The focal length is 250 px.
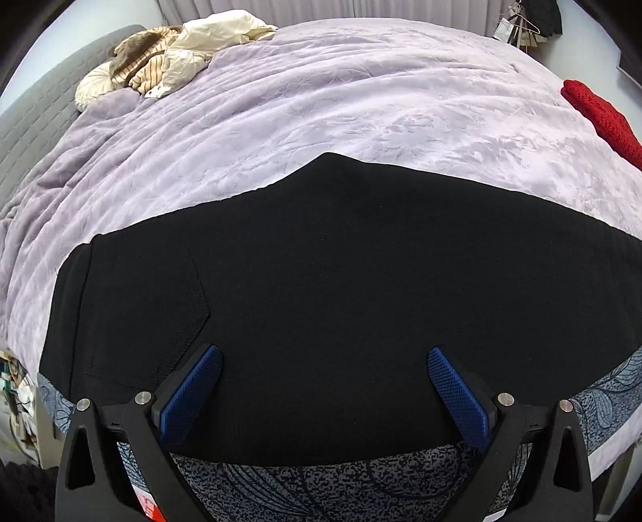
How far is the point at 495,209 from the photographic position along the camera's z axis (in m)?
0.129

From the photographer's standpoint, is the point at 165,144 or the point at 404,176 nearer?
the point at 404,176

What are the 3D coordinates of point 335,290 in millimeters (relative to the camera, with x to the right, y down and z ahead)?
(7, 9, 127)

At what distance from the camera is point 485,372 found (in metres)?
0.102

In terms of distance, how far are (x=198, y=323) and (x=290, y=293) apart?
5.4 centimetres

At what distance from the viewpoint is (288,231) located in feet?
0.452

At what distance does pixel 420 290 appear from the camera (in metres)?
0.124

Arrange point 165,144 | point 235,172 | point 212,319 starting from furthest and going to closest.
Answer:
point 165,144 → point 235,172 → point 212,319

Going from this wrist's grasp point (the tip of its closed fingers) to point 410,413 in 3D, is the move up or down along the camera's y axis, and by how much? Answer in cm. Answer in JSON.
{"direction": "down", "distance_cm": 3.2}

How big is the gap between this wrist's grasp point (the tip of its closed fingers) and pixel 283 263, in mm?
44

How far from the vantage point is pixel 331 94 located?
251 millimetres

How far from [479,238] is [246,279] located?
0.141 metres

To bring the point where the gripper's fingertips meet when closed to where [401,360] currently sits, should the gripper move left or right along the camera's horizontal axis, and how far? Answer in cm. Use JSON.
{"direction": "right", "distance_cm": 3.9}

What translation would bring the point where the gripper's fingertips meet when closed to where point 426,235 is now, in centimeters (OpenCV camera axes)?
(6.1, -5.7, 0.4)

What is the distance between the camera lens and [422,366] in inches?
4.26

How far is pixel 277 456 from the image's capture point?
0.303 feet

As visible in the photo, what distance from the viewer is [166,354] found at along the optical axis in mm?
115

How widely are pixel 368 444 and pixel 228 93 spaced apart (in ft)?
1.411

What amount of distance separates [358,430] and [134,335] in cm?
14.2

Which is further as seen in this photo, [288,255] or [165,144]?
[165,144]

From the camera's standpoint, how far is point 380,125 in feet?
0.679

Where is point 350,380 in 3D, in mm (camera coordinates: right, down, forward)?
(13, 51, 109)

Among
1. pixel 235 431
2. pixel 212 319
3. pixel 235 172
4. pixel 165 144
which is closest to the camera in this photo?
pixel 235 431

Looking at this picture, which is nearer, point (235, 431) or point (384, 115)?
point (235, 431)

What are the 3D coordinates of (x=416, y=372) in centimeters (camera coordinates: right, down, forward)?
(4.6, 4.9, 10.7)

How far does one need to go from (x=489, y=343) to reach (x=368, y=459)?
0.086 metres

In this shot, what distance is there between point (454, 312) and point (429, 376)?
1.46 inches
